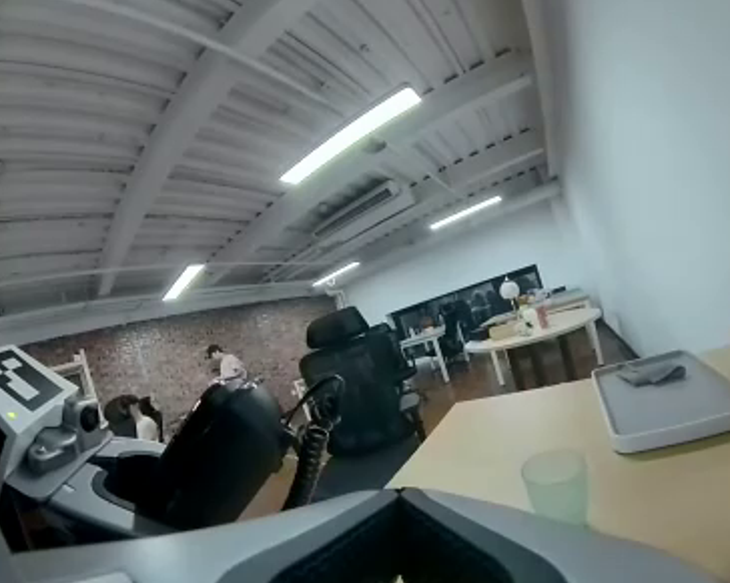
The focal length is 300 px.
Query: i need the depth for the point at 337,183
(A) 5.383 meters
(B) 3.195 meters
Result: (B)
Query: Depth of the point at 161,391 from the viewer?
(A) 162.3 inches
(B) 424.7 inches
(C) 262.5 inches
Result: (A)
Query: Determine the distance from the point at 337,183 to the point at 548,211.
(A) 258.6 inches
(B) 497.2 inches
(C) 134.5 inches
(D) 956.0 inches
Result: (C)
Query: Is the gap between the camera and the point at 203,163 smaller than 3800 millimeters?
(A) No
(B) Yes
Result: (B)
